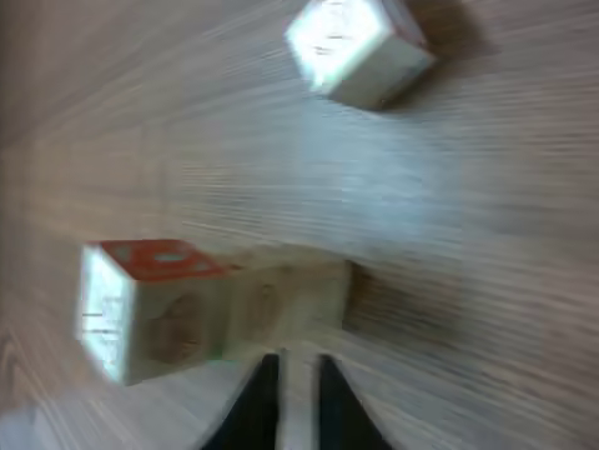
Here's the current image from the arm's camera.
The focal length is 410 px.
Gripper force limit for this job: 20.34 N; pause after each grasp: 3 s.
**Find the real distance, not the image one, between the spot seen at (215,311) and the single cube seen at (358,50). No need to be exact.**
9 cm

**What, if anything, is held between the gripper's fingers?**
Nothing, as far as can be seen

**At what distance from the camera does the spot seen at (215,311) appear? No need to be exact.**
12 cm

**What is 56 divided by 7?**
8

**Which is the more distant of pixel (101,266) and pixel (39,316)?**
pixel (39,316)

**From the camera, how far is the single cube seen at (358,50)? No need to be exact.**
12 cm

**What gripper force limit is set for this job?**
20.34 N

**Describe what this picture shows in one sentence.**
A blurry view of a wood-grain surface with a few pale blocks on it, one with a red-marked face, and dark gripper fingertips at the bottom edge.

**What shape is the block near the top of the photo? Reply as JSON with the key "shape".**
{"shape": "cube"}

